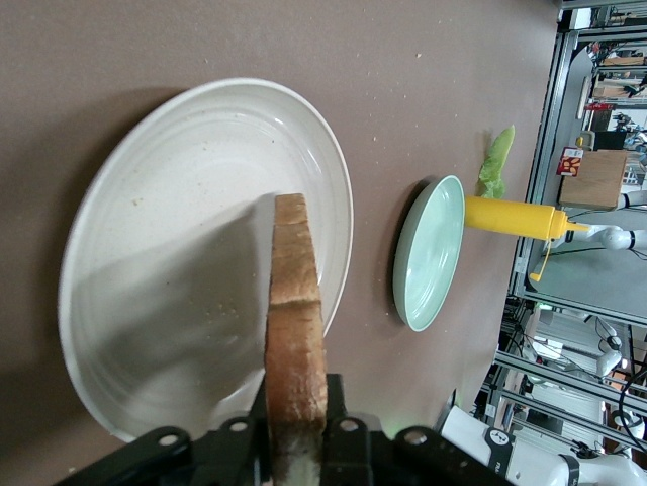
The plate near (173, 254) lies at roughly 19.5 cm from the camera.
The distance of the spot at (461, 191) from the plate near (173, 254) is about 43.0 cm.
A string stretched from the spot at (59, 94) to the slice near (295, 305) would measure 12.2 cm.
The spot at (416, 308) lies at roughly 52.6 cm from the camera.
